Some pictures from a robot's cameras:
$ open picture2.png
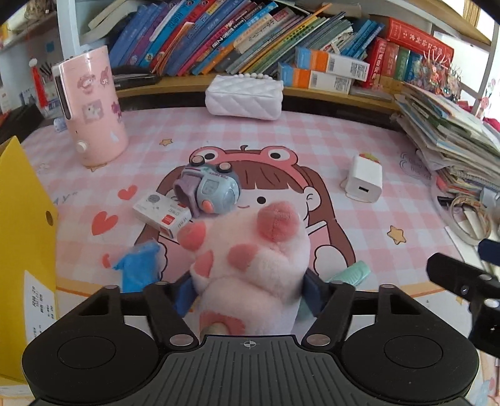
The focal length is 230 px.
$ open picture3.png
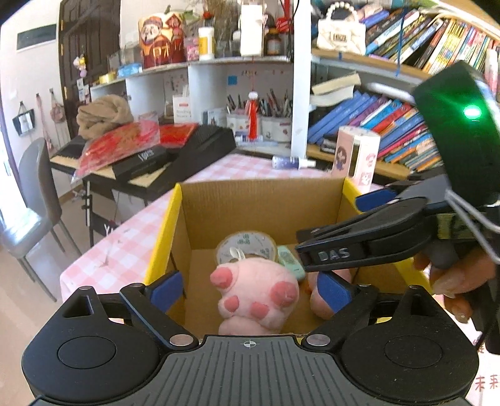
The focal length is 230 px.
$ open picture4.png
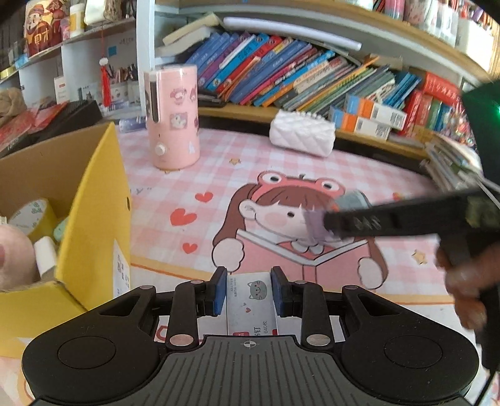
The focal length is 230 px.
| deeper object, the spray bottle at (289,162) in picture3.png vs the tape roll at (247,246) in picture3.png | The spray bottle. |
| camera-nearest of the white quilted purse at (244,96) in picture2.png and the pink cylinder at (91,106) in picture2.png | The pink cylinder. |
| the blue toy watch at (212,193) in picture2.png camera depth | 8 inches. |
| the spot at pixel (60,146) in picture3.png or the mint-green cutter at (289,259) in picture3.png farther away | The spot at pixel (60,146) in picture3.png. |
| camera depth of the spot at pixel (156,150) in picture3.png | 23 inches. |
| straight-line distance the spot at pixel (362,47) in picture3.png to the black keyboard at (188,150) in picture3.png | 21 inches. |
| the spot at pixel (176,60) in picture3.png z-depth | 28 inches. |
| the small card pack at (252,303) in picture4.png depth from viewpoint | 5 inches. |
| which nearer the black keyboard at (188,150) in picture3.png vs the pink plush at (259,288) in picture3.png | The pink plush. |
